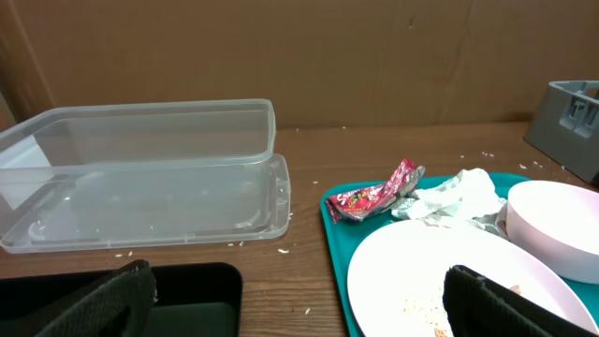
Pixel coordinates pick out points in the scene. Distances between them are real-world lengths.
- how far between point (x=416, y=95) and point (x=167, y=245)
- Around 51.2cm
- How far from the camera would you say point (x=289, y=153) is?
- Around 52.3cm
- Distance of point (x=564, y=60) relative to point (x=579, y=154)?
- Around 24.2cm
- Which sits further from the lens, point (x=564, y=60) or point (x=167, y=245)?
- Point (x=564, y=60)
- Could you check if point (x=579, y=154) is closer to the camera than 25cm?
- No
